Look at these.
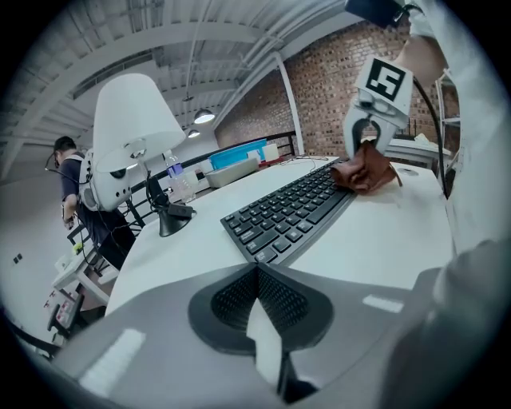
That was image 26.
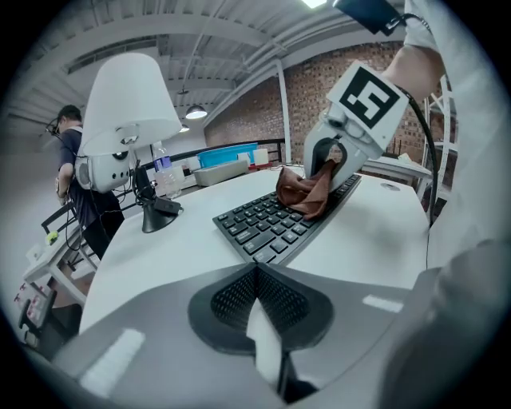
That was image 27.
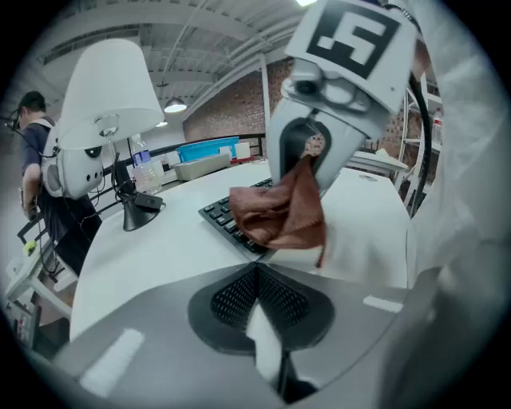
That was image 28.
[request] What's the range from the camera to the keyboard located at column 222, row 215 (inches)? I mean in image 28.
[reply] 6.6 in
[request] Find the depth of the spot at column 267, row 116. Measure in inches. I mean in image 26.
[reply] 99.4 in
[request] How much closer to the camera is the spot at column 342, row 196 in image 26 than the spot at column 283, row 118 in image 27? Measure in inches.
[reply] 73.2 in
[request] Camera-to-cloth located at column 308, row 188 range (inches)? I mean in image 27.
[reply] 7.1 in
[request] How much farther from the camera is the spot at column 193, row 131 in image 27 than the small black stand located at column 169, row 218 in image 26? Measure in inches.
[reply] 175.5 in
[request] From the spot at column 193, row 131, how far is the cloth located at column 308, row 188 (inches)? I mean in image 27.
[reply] 250.9 in
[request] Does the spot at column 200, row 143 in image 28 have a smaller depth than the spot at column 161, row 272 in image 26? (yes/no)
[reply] No
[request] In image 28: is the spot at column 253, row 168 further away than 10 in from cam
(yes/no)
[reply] Yes
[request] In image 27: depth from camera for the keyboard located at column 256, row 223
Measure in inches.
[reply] 6.7 in
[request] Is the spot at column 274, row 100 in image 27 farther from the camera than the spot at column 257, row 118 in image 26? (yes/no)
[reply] No
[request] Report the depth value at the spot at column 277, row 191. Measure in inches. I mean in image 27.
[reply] 7.7 in
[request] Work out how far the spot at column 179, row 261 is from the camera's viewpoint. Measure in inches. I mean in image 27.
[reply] 5.6 in
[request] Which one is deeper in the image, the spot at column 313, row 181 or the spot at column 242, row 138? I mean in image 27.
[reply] The spot at column 242, row 138
